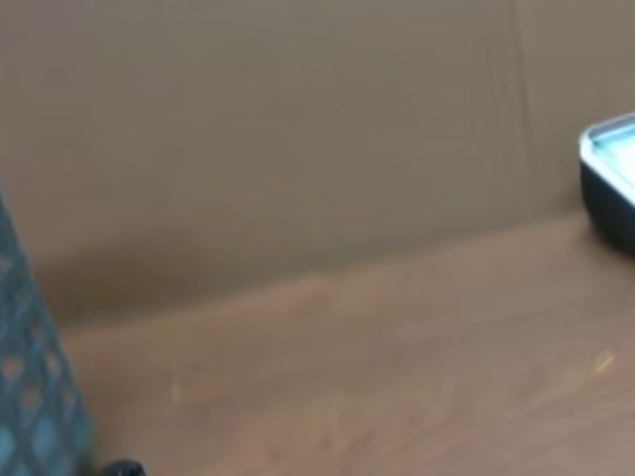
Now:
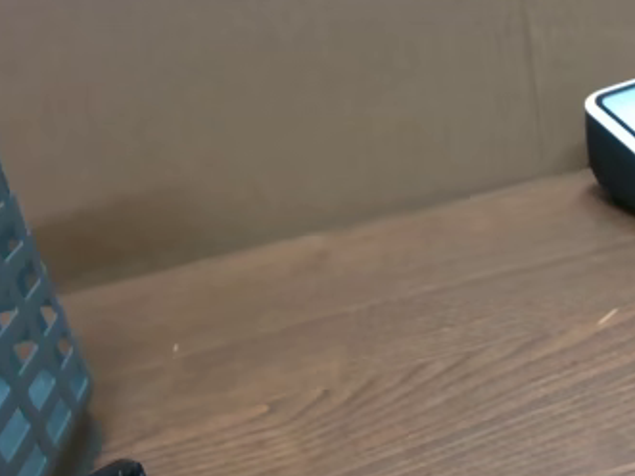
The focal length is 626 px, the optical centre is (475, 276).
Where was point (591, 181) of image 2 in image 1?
[587, 224]
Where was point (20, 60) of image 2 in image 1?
[26, 110]
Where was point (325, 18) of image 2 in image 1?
[325, 68]
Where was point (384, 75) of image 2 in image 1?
[383, 122]
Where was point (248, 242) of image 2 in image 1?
[248, 285]
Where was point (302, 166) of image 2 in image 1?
[302, 210]
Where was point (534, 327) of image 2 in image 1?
[533, 373]
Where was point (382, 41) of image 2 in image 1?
[381, 89]
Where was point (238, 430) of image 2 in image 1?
out of view
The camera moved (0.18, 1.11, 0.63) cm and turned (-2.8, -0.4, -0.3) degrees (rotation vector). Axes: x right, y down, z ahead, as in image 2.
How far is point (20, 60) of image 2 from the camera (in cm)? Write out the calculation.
In image 1: (26, 110)
Lens distortion: too large to triangulate
Depth ≈ 52.7 cm
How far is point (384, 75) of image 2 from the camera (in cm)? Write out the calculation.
In image 1: (383, 122)
Lens distortion: small
Corrected for the turn = (383, 122) rotated by (2.8, 0.4, 0.3) degrees = (387, 89)
Disparity in y = 89 - 75 = 14 px
Pixels from centre = 89 - 276 = -187 px
Depth = (focal length · move down - pixels from centre · move ahead) / disparity = (626 · 1.11 - (-187) · 0.63) / 14 = (694.86 - (-117.81)) / 14 = 812.67 / 14 = 58.0 cm
